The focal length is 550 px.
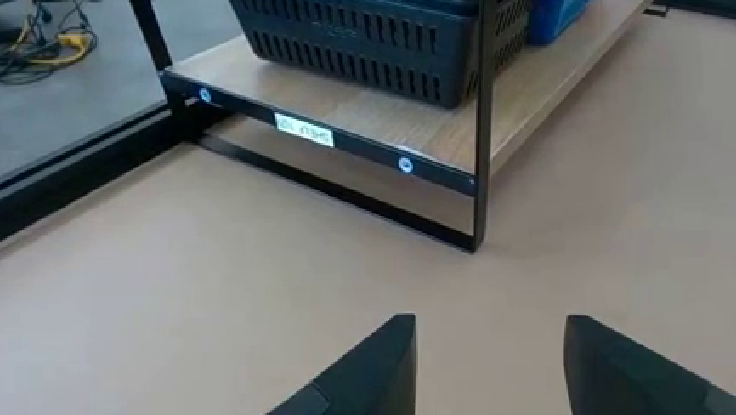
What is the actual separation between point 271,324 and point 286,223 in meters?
0.068

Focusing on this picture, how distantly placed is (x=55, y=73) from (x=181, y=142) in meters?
2.512

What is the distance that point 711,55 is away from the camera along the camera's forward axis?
0.451 meters

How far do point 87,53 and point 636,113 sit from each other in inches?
110.66

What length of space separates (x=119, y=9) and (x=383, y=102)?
330.9 cm

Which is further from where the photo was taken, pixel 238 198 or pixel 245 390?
pixel 238 198

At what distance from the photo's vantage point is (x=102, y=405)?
0.696ft

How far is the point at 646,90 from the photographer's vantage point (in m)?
0.398

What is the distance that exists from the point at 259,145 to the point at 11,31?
310.6 centimetres

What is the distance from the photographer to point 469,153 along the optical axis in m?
0.250

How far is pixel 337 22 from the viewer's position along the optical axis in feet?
0.932

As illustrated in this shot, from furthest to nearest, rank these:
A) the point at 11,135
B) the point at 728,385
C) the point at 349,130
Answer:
the point at 11,135, the point at 349,130, the point at 728,385

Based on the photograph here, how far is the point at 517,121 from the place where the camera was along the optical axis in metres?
0.276

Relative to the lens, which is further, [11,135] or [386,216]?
[11,135]

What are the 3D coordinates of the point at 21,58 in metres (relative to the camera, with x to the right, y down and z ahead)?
(-1.497, -0.643, 2.654)

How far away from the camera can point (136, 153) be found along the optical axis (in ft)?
1.128

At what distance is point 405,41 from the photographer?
0.873 ft

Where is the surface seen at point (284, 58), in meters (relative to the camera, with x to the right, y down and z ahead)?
(-0.045, -0.083, 0.323)

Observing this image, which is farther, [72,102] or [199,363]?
[72,102]

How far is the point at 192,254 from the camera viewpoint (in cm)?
27.7

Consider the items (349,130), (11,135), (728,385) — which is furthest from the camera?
(11,135)

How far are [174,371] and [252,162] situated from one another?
0.485 feet

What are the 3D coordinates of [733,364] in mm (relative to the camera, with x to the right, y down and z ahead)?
(147, 63, 200)
